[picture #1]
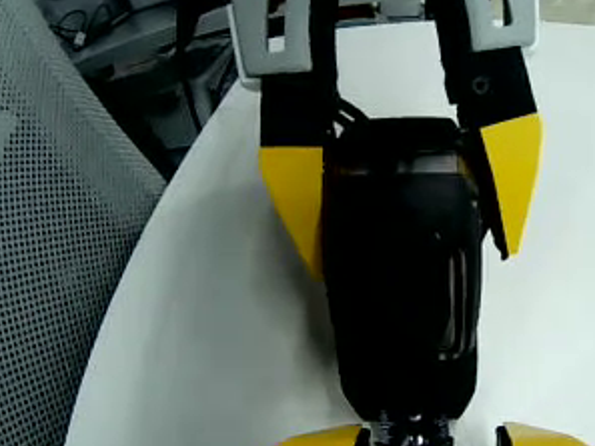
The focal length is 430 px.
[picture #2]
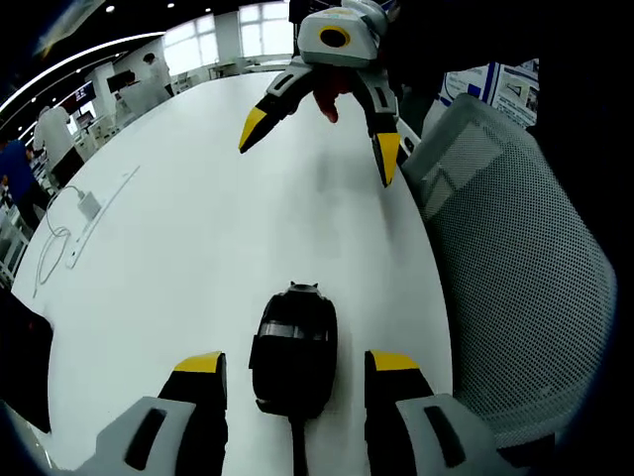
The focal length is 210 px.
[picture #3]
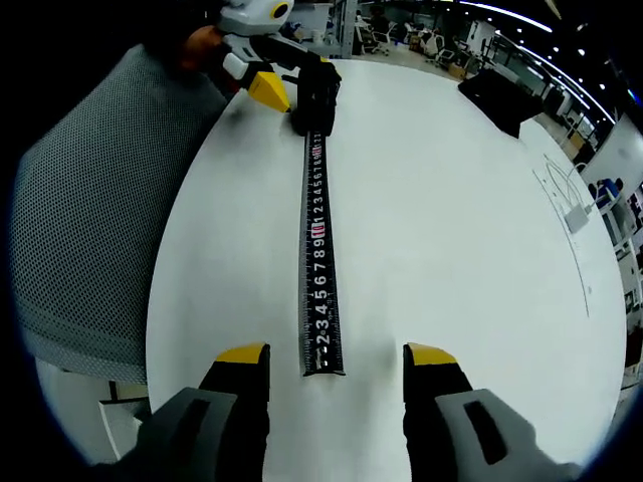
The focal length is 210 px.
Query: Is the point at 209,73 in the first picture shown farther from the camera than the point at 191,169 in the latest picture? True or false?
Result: True
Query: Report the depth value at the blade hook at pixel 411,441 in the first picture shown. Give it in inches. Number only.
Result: 5
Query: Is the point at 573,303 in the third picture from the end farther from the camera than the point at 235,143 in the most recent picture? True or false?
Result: False
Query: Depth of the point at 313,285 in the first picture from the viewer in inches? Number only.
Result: 8
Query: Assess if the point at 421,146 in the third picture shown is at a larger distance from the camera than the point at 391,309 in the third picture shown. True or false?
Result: True
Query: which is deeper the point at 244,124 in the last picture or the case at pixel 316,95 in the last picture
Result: point at 244,124 in the last picture
